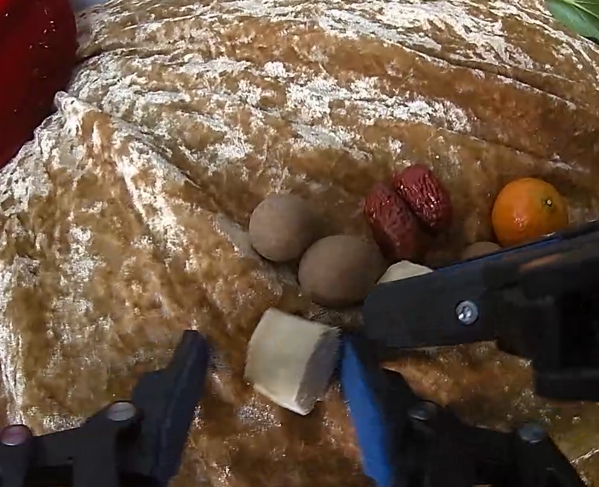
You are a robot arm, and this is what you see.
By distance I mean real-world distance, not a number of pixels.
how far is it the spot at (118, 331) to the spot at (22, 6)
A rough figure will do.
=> 17 cm
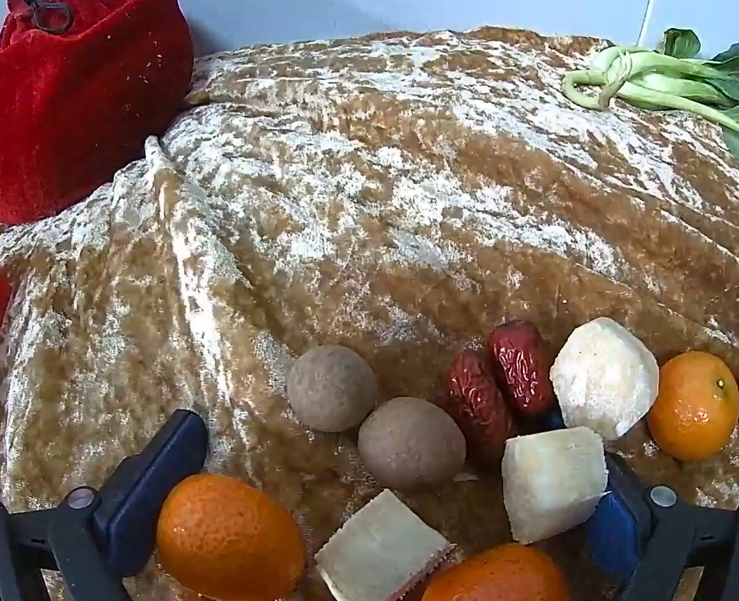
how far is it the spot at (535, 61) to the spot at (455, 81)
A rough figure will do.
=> 8 cm
